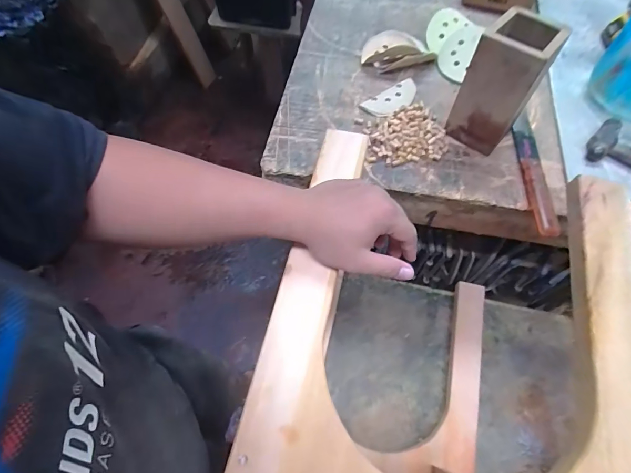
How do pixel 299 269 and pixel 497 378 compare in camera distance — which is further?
pixel 497 378

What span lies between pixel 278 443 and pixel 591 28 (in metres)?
0.974

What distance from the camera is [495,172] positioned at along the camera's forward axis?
1.953ft

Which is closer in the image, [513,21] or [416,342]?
[513,21]

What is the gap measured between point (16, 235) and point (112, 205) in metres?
0.094

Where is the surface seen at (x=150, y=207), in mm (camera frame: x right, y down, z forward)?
(-155, -27, 340)

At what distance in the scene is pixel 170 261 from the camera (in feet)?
4.537

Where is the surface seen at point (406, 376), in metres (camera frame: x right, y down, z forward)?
(0.193, 0.298, 0.774)

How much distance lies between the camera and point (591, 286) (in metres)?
0.387

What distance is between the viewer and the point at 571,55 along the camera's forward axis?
720 millimetres

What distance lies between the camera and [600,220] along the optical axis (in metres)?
0.418

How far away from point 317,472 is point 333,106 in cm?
57.0

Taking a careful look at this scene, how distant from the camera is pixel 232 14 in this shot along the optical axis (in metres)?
1.535

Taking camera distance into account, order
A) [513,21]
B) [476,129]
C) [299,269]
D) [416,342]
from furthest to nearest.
[416,342], [476,129], [513,21], [299,269]

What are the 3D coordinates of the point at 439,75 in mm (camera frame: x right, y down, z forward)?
(244, -317, 714)

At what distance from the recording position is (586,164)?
0.596 meters

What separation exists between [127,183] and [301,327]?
0.215 m

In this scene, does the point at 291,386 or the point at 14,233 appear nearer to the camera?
the point at 14,233

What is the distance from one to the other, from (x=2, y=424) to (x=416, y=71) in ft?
2.513

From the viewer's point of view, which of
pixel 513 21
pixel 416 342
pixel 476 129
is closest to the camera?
pixel 513 21

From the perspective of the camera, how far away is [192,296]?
1.357 metres

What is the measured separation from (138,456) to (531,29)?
26.00 inches

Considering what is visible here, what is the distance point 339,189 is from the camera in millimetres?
390
